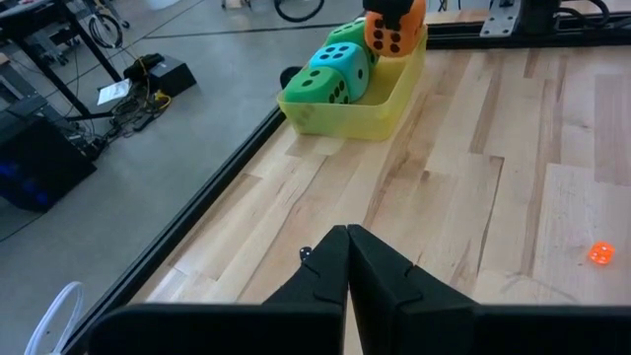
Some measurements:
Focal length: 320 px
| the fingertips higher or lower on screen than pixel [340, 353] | Higher. |
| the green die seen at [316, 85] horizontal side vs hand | Left. |
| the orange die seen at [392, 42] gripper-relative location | Right by 94 millimetres, up by 85 millimetres, forward by 391 millimetres. |
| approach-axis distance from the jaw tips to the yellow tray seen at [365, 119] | 358 millimetres. |
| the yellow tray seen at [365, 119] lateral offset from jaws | Right by 55 millimetres. |
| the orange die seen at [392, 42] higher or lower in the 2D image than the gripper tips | Higher. |
